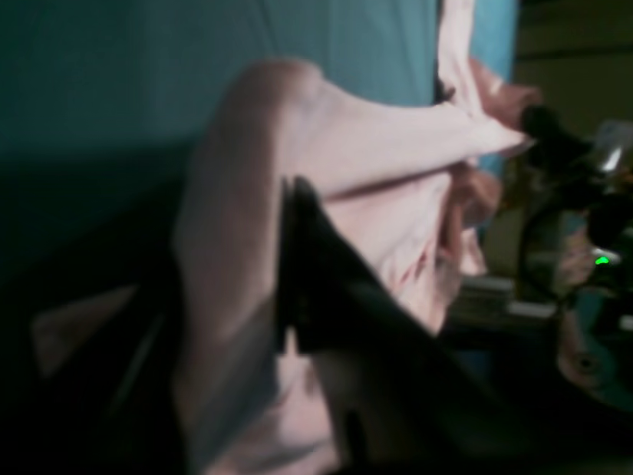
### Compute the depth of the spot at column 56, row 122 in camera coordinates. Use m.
0.100

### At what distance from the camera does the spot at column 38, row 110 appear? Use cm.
9.5

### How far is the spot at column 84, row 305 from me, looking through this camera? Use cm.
10.9

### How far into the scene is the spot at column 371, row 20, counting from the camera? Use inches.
10.2

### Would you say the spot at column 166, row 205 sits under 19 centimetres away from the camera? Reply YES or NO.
YES.

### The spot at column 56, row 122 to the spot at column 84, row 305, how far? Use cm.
4.9

